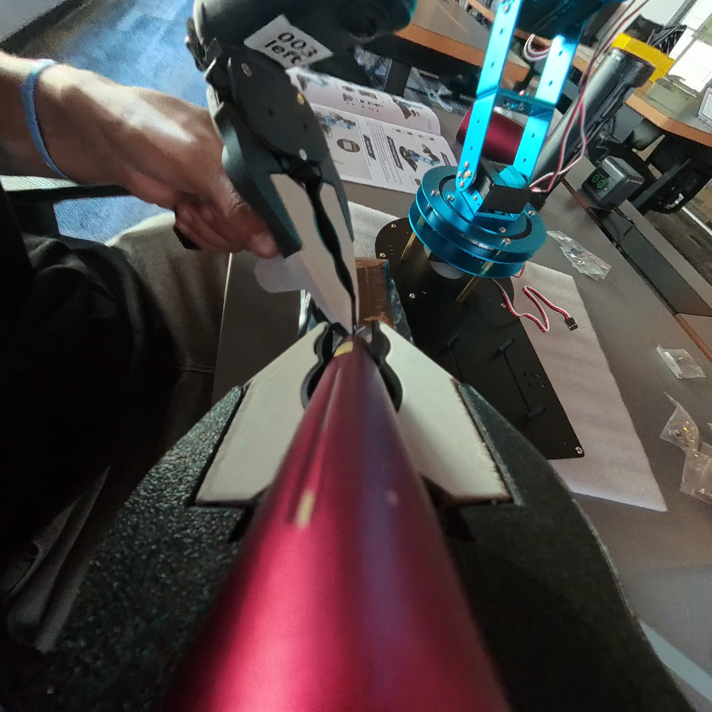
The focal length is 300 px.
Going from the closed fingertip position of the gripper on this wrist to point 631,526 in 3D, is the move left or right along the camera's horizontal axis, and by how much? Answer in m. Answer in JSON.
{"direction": "right", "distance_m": 0.209}

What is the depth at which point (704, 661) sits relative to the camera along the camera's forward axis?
0.19 m

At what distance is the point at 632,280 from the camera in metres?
0.44

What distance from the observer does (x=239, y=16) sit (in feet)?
0.47

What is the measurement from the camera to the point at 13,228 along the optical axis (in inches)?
8.17

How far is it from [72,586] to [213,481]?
0.27 meters

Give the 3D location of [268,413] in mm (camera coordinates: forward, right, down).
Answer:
(84, -25, 16)

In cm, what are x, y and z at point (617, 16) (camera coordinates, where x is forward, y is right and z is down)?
(291.7, 255.5, -331.5)

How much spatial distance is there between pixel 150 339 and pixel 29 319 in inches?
3.35

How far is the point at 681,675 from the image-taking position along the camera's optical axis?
183mm

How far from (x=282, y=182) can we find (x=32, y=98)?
0.561ft

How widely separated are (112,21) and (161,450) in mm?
3295

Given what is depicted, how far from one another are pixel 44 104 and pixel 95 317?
149 mm

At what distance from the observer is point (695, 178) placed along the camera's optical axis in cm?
163.5

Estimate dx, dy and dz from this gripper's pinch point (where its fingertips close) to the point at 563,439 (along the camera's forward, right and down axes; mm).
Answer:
(86, 167, 82)

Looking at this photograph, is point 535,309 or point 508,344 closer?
point 508,344

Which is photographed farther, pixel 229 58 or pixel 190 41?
pixel 190 41

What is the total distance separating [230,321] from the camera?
0.755 feet

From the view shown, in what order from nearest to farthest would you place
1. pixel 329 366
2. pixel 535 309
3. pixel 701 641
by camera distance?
1. pixel 329 366
2. pixel 701 641
3. pixel 535 309

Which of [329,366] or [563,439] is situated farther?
[563,439]

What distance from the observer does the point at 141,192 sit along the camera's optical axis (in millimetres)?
202

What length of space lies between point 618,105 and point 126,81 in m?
2.43

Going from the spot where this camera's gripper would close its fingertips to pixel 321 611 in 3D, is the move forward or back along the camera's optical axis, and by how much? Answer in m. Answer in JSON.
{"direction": "back", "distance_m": 0.108}

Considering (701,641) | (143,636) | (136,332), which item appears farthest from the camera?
(136,332)

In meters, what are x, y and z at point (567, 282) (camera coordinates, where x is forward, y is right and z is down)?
(0.383, 0.271, -0.094)

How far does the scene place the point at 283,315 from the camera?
0.809 ft

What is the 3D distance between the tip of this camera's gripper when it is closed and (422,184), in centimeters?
17.6
